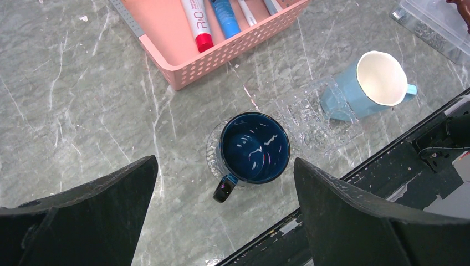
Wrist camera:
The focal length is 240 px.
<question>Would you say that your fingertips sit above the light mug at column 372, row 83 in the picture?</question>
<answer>No</answer>
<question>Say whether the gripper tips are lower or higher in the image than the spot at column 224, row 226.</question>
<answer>Higher</answer>
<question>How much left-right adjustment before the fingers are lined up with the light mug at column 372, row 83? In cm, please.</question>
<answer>22.6 cm right</answer>
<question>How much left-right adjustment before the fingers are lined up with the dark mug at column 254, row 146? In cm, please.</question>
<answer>3.6 cm right</answer>
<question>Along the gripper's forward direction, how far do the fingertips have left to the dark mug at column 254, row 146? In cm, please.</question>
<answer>About 13.8 cm</answer>
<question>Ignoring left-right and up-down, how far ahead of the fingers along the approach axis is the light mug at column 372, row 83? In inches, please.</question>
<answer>About 8.9 in</answer>
